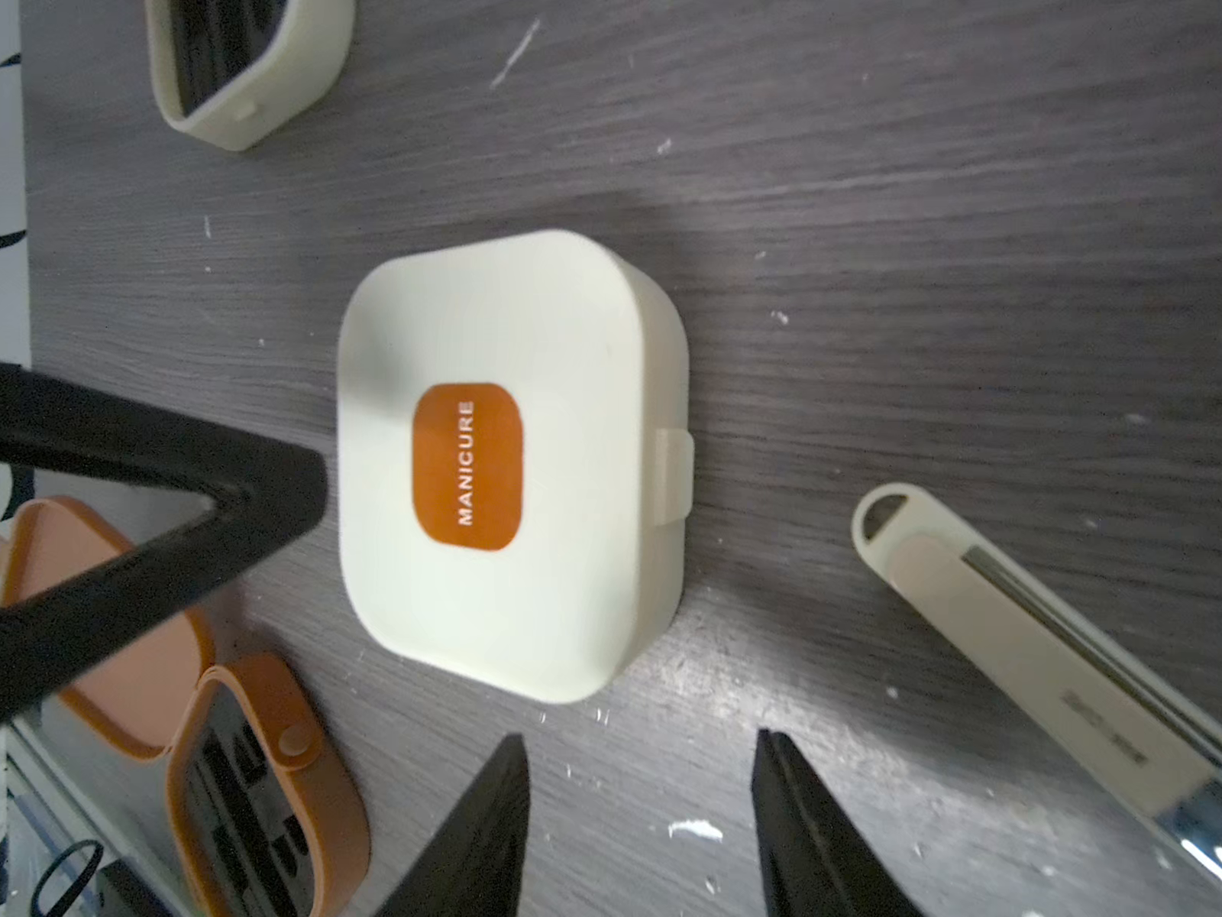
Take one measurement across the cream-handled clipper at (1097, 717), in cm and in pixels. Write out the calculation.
True size: about 2.1 cm
Opposite edges: (1068, 754), (1142, 662)
Size in the image = sqrt((1142 - 1068)^2 + (754 - 662)^2) = 118 px
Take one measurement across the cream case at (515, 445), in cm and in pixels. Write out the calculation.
True size: about 9.9 cm
Opposite edges: (515, 238), (515, 692)
Size in the image = 692 - 238 = 454 px
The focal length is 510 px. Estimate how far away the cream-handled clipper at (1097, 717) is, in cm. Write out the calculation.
Distance from the camera = focal length * true size / size in the image = 510 * 2.1 / 118 = 9.1 cm
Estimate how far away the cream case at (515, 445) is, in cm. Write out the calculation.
Distance from the camera = focal length * true size / size in the image = 510 * 9.9 / 454 = 11.1 cm
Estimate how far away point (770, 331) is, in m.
0.123
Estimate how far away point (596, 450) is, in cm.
10.9
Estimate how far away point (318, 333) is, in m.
0.201
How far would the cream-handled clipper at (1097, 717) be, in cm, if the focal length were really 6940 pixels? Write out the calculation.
Distance from the camera = focal length * true size / size in the image = 6940 * 2.1 / 118 = 123.5 cm
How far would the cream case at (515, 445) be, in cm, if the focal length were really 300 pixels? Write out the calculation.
Distance from the camera = focal length * true size / size in the image = 300 * 9.9 / 454 = 6.5 cm
